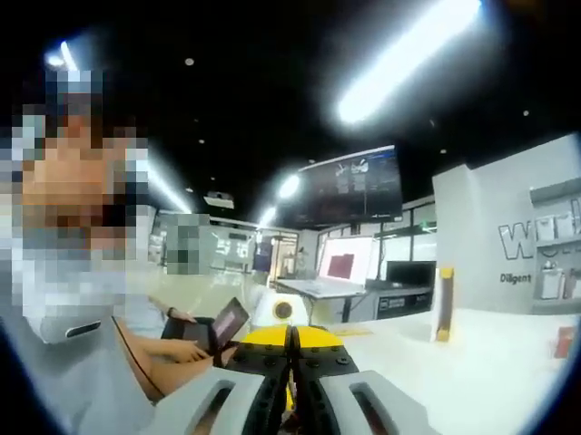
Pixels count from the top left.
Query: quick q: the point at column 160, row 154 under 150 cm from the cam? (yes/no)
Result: No.
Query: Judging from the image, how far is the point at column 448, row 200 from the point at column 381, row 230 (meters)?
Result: 2.452
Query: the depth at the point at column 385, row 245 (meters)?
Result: 4.352
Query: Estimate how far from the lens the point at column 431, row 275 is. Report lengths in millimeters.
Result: 2483
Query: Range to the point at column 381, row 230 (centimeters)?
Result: 457.7
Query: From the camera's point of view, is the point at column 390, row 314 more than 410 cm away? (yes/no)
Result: No.
